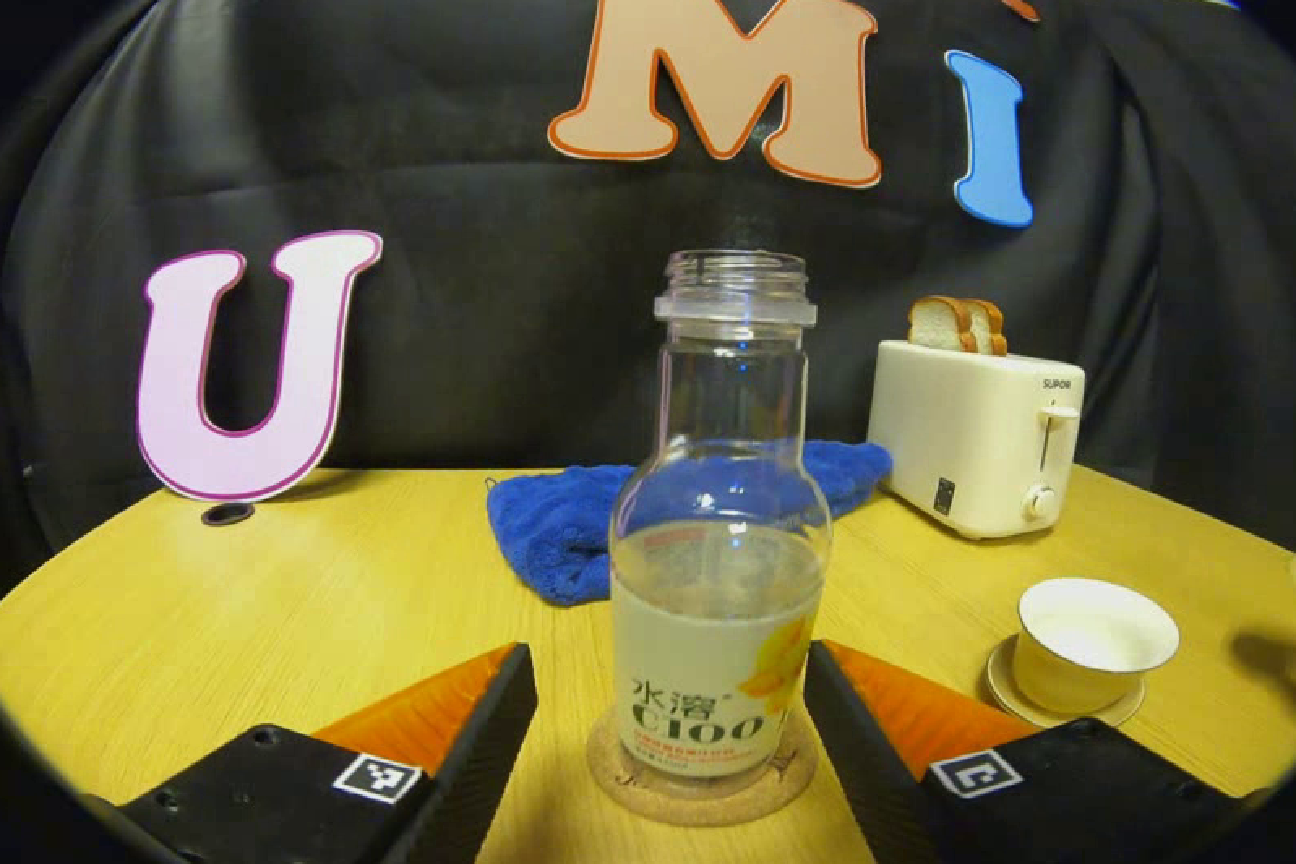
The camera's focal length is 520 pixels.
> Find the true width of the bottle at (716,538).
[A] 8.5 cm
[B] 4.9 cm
B
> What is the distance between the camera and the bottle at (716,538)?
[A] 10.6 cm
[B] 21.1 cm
A
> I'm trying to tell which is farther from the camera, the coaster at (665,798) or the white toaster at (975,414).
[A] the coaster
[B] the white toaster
B
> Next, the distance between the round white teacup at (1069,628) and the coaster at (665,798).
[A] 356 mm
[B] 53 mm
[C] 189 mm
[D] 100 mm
C
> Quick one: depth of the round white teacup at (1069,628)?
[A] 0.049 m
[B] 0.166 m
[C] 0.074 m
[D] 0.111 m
B
